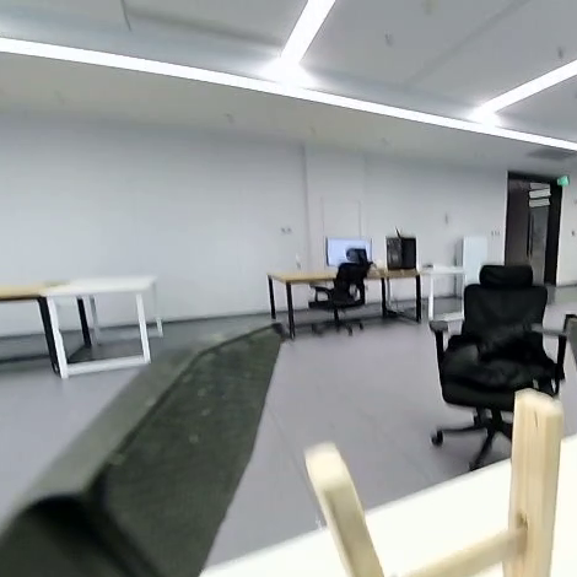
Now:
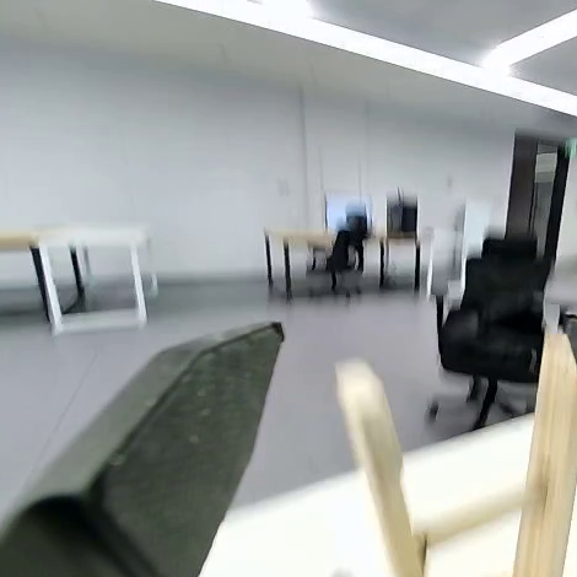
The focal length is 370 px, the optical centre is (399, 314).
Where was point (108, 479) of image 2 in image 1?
on the gripper
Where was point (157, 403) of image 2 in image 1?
on the gripper
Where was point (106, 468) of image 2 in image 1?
on the gripper
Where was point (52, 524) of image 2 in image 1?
on the gripper
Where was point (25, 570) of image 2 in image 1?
on the gripper
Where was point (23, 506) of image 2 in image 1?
on the gripper
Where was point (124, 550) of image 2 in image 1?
on the gripper
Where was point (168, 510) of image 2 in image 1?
on the gripper
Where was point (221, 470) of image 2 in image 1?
on the gripper
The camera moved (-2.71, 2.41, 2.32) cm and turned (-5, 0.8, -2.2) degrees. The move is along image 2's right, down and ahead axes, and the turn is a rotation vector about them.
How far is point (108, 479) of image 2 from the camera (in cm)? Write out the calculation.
Same point in image 1: it moves with the camera, so can't triangulate
Depth by eye ≈ 4.8 cm
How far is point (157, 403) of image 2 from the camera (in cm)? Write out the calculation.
Same point in image 1: it moves with the camera, so can't triangulate
Depth by eye ≈ 5.6 cm
